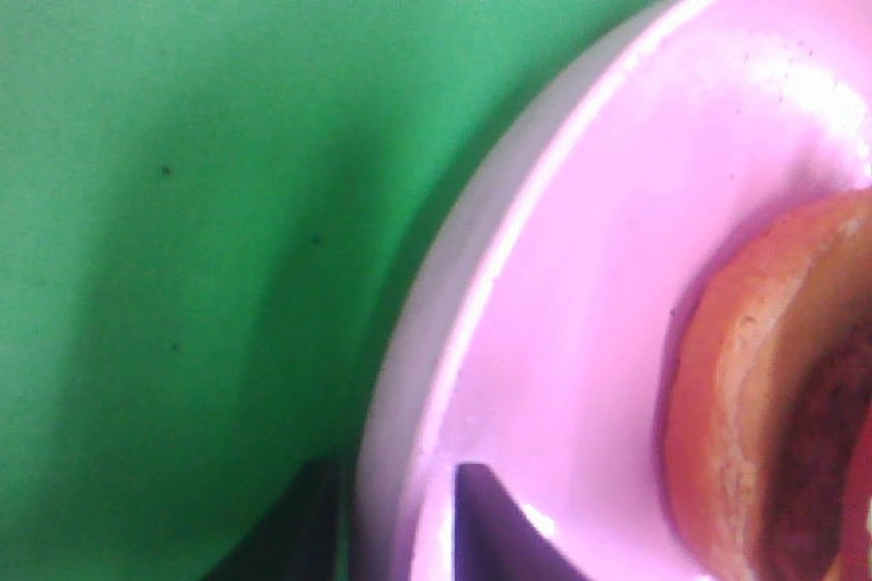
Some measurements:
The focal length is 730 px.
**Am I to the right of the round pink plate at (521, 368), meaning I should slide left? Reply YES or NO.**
NO.

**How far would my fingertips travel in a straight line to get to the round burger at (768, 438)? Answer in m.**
0.072 metres away.

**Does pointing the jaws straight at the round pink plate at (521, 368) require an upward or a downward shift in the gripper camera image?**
In the picture, up.

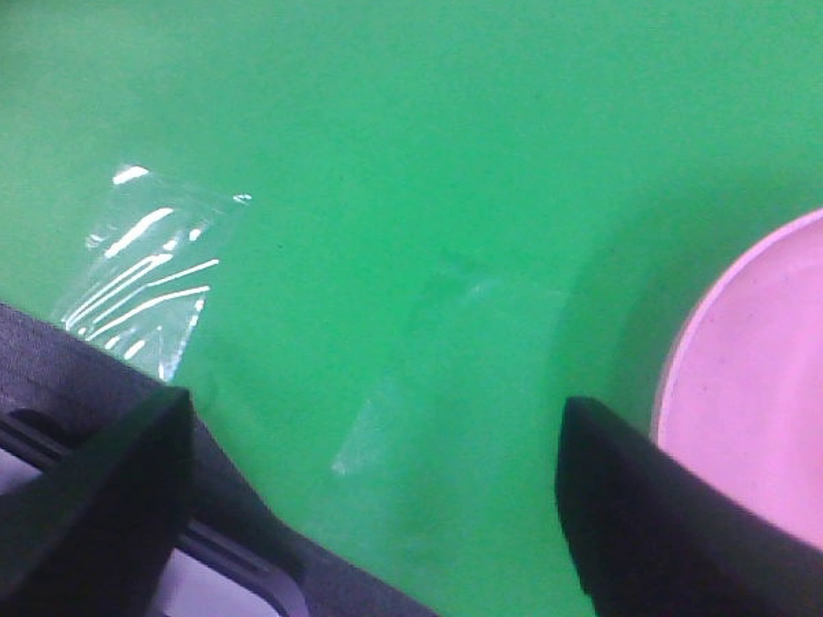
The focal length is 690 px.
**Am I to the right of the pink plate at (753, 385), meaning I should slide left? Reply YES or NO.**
NO.

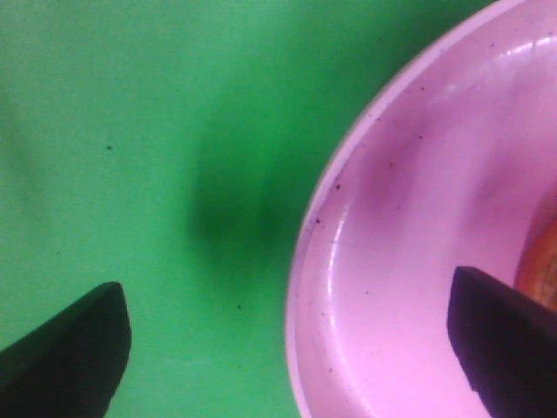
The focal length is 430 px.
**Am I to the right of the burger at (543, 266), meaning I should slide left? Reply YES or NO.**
NO.

